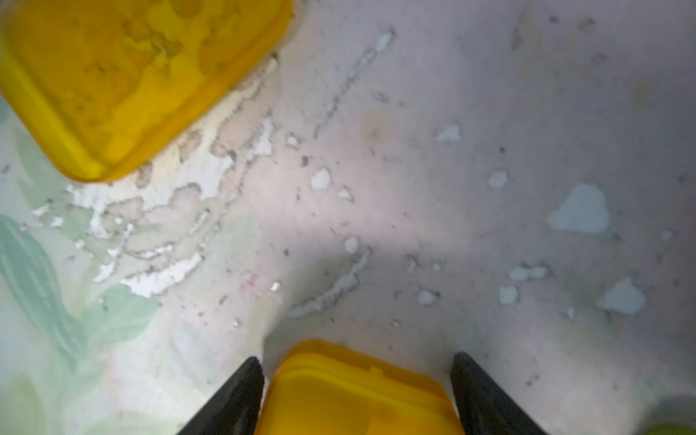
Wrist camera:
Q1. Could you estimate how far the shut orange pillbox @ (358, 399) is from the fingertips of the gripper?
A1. About 0.5 in

